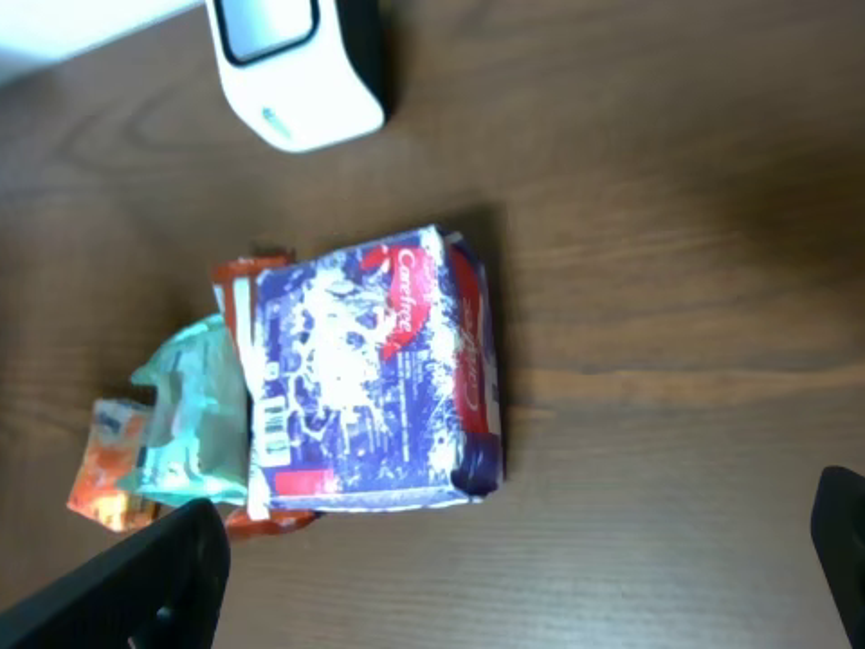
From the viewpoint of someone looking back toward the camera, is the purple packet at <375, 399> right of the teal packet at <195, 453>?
no
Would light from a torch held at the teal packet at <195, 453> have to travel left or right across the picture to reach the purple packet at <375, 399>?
right
